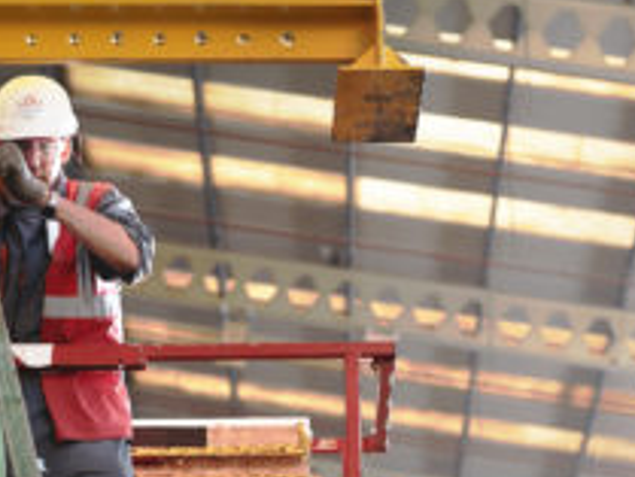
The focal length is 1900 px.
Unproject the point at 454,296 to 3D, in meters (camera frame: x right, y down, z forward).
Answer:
(1.54, 0.65, 21.45)

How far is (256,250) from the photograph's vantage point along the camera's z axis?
22927mm

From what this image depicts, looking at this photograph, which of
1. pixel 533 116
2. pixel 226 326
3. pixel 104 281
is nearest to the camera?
pixel 104 281

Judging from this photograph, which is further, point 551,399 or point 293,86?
point 551,399

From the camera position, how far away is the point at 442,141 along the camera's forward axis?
20066 mm

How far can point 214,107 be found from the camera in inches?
805

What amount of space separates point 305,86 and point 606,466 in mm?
8358

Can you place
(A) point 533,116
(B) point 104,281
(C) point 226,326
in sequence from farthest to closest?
(C) point 226,326
(A) point 533,116
(B) point 104,281

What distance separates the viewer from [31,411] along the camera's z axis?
6207mm

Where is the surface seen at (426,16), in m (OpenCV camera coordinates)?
(0.97, -1.97, 16.96)

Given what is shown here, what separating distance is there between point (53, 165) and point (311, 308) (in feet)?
51.5

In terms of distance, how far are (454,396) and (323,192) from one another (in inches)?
178

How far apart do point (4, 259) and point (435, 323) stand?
15.2 metres

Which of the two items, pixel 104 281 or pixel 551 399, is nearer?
pixel 104 281

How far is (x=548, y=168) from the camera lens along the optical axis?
20.0 m

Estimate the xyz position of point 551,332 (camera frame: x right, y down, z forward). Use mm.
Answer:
(2581, 1042, 21022)

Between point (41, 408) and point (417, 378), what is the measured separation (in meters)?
18.4

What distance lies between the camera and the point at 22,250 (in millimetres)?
6504

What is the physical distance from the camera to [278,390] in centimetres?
2591

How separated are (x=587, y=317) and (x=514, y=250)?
3.76 ft

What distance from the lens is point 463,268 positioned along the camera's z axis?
22084 millimetres

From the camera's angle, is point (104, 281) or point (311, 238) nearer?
point (104, 281)

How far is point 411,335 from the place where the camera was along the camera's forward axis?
21.3 meters
